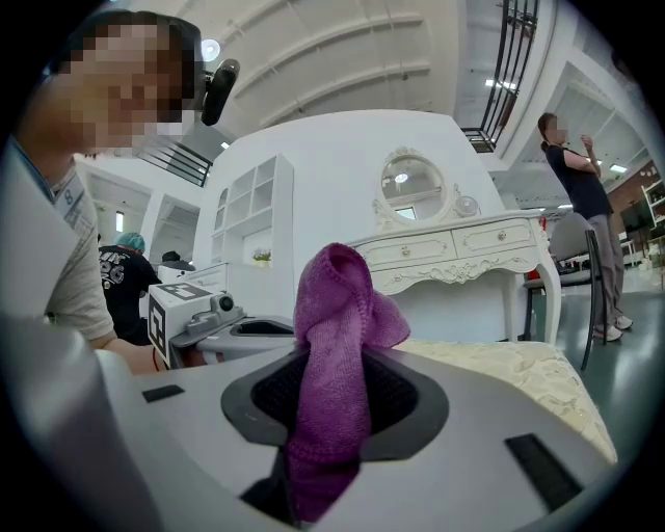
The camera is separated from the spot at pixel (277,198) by 121.0 centimetres.
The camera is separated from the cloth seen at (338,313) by 8.3 centimetres.
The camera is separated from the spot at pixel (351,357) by 6.6 centimetres.
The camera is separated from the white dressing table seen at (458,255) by 51.5 centimetres.
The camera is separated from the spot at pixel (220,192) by 159.5 centimetres.
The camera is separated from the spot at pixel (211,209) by 208.7 centimetres.
